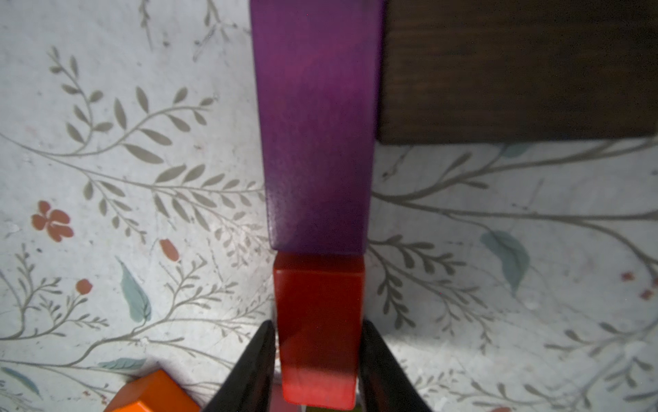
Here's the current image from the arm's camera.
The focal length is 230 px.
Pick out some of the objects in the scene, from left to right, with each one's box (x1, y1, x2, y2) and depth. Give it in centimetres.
- purple block: [251, 0, 384, 254], 5.1 cm
- dark brown wooden block: [379, 0, 658, 144], 4.9 cm

